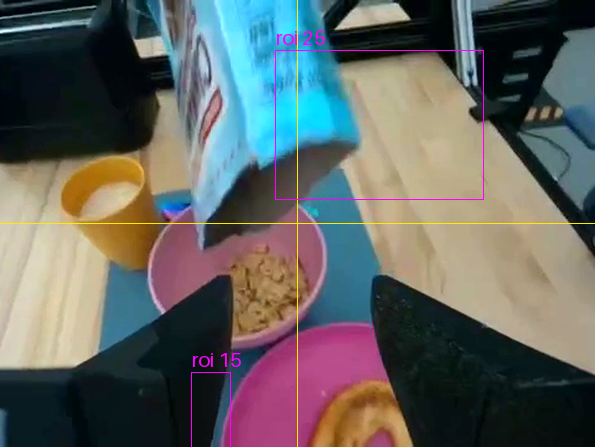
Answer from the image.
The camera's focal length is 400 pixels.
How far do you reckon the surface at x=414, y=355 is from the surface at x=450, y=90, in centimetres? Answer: 60.6
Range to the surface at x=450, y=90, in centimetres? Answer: 60.9
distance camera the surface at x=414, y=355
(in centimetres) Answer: 8.3
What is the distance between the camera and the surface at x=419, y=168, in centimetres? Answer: 50.7
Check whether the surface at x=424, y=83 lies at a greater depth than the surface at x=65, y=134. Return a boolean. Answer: True
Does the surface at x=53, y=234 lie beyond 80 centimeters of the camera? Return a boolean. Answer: False
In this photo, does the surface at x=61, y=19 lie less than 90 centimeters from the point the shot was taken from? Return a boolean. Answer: True
